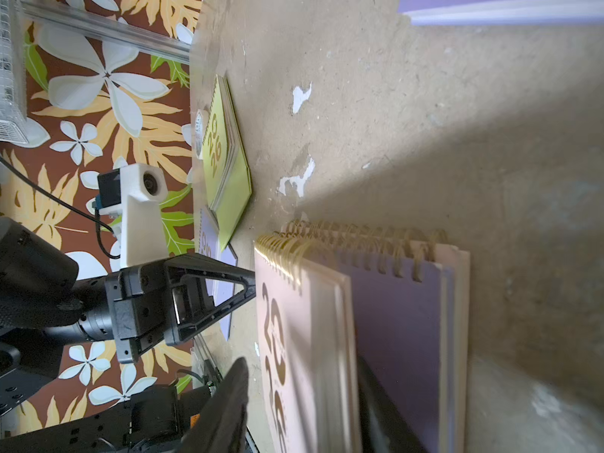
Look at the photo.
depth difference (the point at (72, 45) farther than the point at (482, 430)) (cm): 49.3
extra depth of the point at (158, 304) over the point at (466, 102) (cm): 10.0
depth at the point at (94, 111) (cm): 62.4
